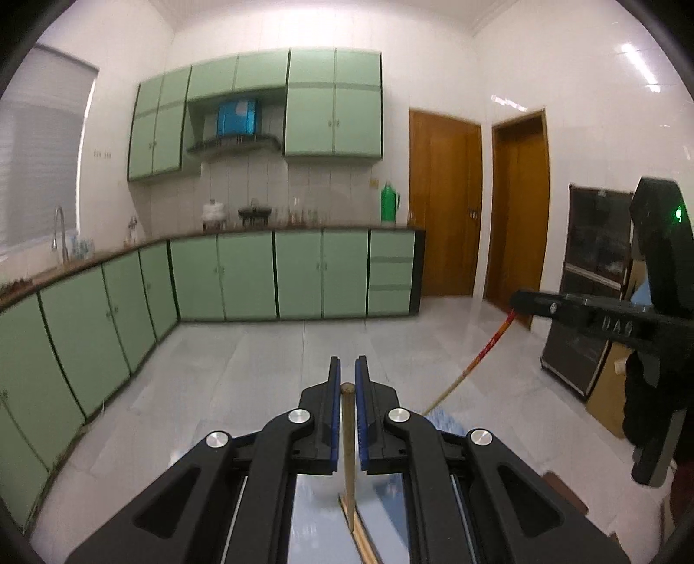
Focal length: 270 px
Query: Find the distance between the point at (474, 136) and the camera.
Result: 2.31m
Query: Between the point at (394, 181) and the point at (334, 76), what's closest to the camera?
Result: the point at (334, 76)
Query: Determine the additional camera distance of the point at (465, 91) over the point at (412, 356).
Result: 0.43m
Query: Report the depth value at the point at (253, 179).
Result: 2.24m
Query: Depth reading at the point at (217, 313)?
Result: 2.06m
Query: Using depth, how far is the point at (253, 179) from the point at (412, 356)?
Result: 2.06m
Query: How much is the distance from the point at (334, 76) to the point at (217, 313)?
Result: 2.22m
